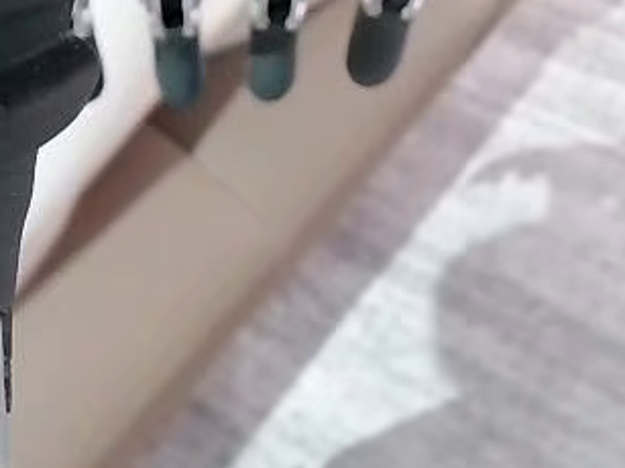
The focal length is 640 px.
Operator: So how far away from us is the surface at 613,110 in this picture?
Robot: ~62.6 cm.
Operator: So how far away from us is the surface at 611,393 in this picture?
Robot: ~51.9 cm.
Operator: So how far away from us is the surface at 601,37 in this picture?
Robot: ~65.8 cm.
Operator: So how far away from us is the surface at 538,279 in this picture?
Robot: ~54.9 cm.
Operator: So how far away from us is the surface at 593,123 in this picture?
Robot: ~61.8 cm.
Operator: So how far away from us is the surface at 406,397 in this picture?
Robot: ~49.2 cm.
